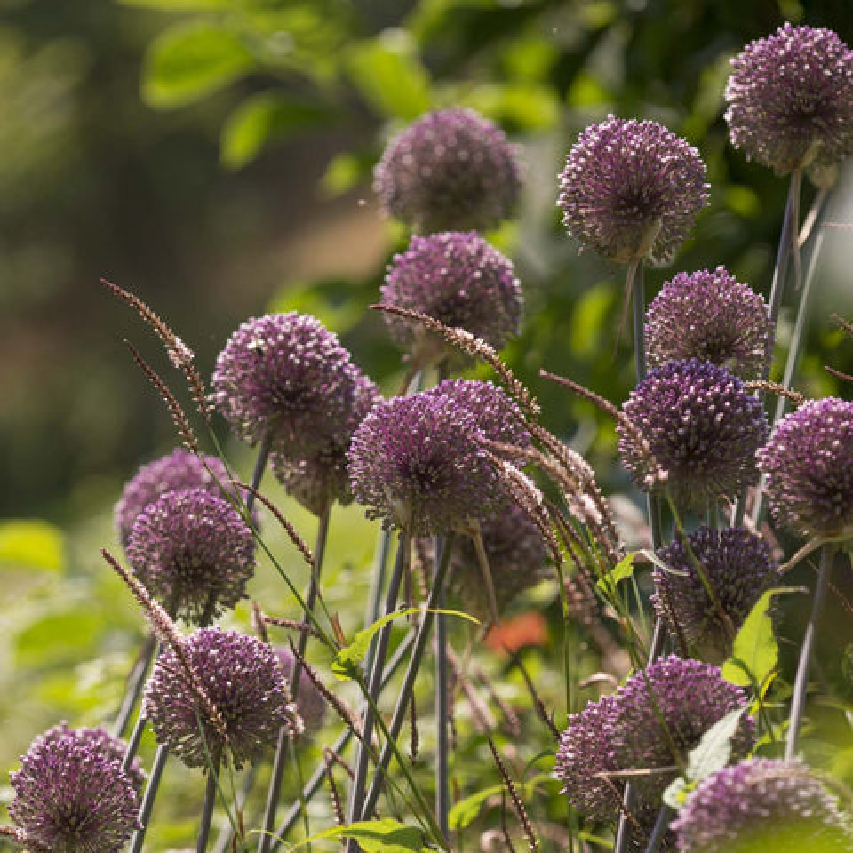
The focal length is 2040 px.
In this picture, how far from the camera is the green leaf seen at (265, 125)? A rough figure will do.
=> approx. 109 centimeters
